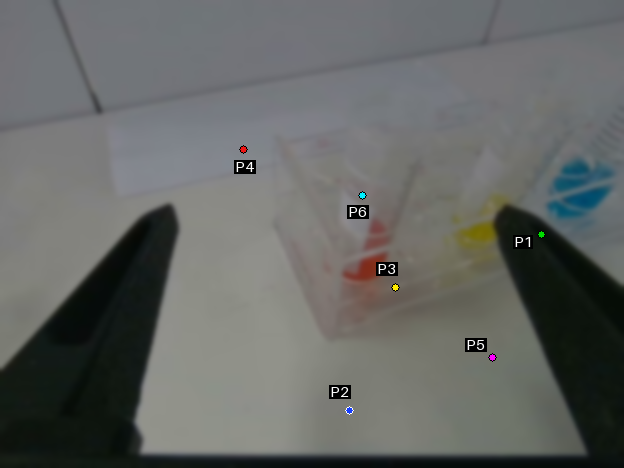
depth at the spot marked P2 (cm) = 21
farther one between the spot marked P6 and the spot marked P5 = spot marked P5
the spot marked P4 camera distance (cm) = 33
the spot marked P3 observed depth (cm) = 25
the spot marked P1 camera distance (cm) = 11
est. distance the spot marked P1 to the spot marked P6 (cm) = 7
